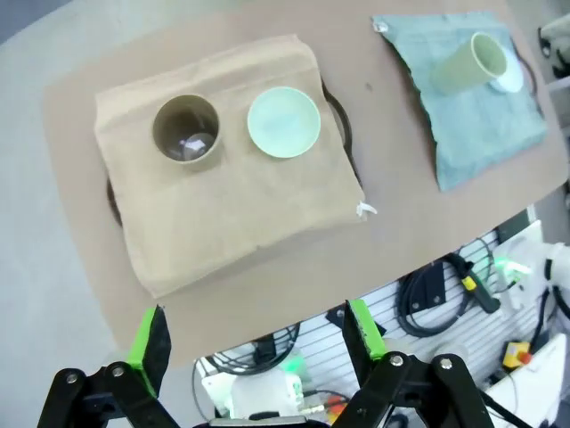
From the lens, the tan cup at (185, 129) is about 472 mm away.
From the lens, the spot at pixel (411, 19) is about 560 mm away.
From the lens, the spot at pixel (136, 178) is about 505 mm away.
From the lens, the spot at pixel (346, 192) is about 531 mm away.
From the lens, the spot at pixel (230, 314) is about 542 mm away.
